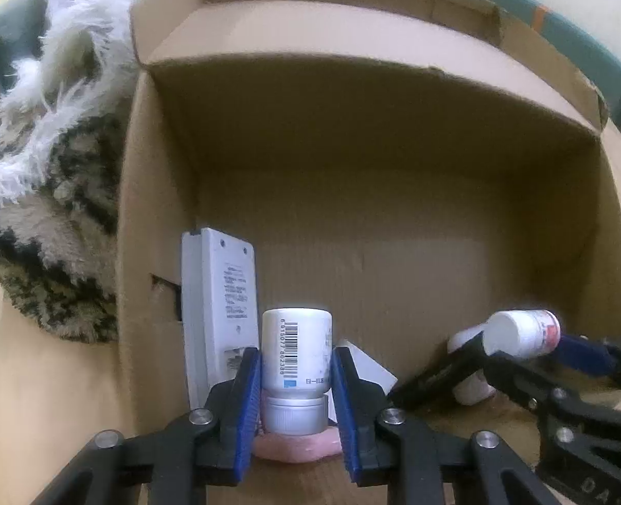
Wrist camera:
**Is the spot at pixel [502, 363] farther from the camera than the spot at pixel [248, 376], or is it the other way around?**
spot at pixel [502, 363]

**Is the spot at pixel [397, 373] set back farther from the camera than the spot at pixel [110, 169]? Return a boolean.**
True

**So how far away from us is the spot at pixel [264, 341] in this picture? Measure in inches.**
4.4

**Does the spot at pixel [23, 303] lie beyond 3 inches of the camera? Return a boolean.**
True

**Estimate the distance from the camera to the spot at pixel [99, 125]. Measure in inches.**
5.7

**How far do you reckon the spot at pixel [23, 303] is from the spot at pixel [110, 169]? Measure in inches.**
5.2

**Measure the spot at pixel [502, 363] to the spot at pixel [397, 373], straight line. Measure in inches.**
3.1

